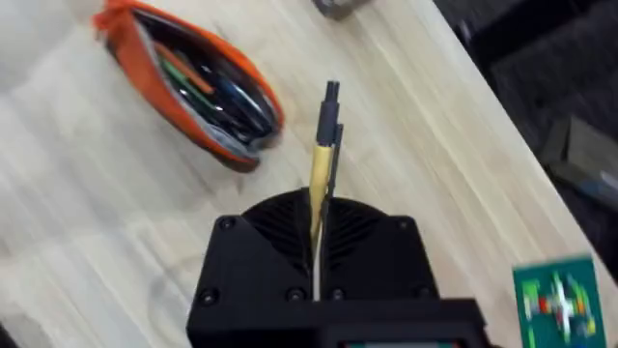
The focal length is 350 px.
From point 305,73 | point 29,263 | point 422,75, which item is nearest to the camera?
point 29,263

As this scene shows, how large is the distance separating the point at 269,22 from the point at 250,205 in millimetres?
249

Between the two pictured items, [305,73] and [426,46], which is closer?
[305,73]

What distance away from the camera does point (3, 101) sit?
39.0cm

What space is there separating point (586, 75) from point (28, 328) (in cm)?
240.3

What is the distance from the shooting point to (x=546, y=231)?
1.858 feet

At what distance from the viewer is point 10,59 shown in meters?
0.397

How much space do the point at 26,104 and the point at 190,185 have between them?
19.8 cm

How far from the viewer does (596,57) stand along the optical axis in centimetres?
191.3

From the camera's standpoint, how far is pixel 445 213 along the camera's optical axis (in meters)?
0.521

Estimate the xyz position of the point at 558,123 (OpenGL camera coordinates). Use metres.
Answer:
(1.191, 0.222, -1.713)

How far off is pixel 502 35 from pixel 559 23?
0.759ft

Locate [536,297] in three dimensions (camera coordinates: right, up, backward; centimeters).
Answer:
(33.9, -19.6, -53.7)

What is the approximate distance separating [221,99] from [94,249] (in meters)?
0.223

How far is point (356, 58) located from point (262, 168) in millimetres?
212

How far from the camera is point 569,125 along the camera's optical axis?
1649 mm

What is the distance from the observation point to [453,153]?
536mm

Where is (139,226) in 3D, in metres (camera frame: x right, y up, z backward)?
(-0.203, -0.067, -0.412)

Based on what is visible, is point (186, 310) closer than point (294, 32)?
Yes

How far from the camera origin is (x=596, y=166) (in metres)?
1.647

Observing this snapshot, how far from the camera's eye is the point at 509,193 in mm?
556

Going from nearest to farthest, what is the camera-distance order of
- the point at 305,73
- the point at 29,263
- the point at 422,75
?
the point at 29,263
the point at 305,73
the point at 422,75

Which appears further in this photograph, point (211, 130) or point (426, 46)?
point (426, 46)
